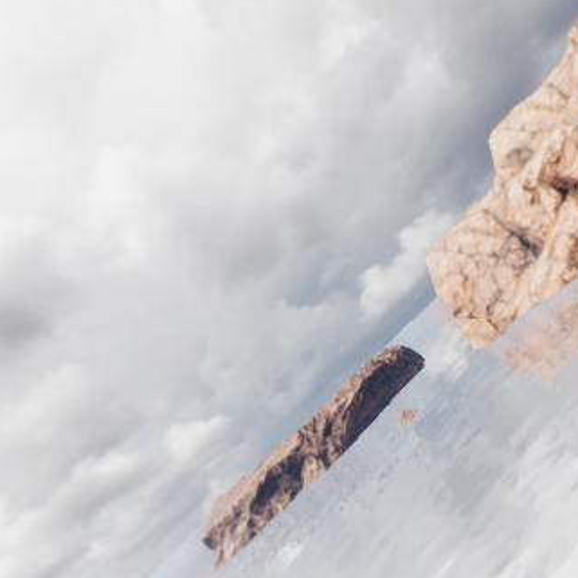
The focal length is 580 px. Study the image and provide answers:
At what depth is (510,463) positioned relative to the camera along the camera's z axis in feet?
222

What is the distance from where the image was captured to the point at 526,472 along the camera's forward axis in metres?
62.1

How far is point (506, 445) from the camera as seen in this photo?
73589 millimetres

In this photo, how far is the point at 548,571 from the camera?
143 feet

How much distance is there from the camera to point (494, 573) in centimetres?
5010

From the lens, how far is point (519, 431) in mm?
74270
